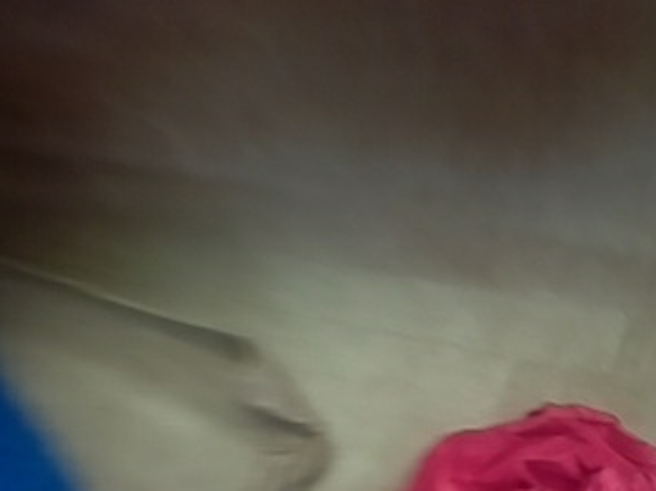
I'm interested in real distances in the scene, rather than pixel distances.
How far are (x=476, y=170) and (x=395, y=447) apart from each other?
47 millimetres

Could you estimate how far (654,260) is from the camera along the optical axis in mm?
123

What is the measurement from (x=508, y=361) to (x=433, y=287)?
18mm

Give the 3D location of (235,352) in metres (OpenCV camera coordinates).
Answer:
(-0.015, 0.017, 0.120)

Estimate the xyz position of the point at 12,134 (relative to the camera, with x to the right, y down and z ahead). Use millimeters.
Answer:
(-49, -17, 121)

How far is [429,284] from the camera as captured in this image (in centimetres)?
12.7

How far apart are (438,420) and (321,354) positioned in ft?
0.07

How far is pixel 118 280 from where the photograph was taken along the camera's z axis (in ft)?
0.41

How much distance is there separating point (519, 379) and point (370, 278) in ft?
0.10

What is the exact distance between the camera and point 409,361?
124 mm

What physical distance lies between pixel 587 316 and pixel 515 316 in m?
0.01

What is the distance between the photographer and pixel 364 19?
0.11 meters

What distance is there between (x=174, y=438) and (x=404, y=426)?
37 mm

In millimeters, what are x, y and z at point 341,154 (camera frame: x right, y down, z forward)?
(2, -15, 123)

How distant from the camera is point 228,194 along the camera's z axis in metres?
0.13

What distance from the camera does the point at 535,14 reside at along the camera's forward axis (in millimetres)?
101

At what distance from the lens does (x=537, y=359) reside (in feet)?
0.41

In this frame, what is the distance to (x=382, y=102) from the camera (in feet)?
0.38
